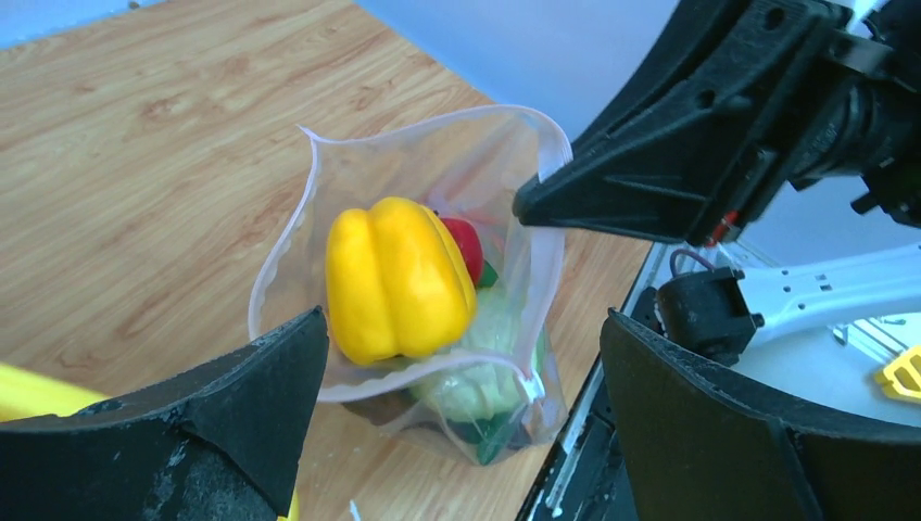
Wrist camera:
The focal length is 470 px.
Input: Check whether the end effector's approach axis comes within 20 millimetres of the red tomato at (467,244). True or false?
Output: false
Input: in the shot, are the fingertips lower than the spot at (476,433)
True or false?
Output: False.
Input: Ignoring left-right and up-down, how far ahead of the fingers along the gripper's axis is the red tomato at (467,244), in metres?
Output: Around 0.073 metres to go.
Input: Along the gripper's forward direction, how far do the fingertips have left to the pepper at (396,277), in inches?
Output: It's 2.1 inches.
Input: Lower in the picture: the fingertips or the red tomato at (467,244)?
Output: In the picture, the fingertips appear lower than the red tomato at (467,244).
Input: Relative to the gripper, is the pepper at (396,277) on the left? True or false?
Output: true
